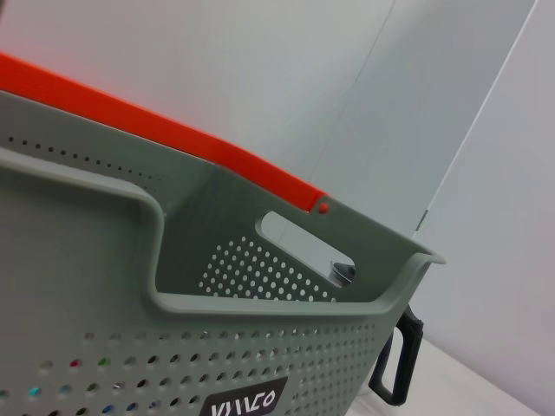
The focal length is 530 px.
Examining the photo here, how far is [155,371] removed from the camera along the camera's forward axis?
20.0 centimetres

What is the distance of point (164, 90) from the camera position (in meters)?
0.464

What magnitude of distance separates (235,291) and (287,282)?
5.4 cm

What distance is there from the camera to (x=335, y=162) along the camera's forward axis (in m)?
0.689

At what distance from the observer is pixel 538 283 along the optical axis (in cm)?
84.0

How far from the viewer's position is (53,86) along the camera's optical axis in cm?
38.1

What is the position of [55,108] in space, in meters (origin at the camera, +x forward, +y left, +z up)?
(0.387, 0.157, 0.075)

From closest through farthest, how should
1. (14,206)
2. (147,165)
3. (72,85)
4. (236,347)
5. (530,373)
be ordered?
(14,206) → (236,347) → (72,85) → (147,165) → (530,373)

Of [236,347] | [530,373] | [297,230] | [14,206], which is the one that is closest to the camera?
[14,206]

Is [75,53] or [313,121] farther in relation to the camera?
[313,121]

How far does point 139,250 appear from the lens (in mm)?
164

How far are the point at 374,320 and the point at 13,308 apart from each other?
0.747 ft

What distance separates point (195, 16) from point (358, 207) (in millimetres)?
414

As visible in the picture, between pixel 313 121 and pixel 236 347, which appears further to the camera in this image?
pixel 313 121

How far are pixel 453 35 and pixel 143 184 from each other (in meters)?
0.518

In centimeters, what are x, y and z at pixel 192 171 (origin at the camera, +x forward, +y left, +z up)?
(49.2, 7.3, 3.8)

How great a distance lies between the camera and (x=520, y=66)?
0.896 m

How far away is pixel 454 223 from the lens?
93.4 centimetres

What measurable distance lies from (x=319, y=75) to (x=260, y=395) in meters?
0.419

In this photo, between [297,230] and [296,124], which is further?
[297,230]

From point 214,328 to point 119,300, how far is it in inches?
1.97

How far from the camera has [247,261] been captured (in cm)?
48.9

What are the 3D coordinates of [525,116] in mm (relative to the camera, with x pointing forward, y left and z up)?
(881, -420, 157)
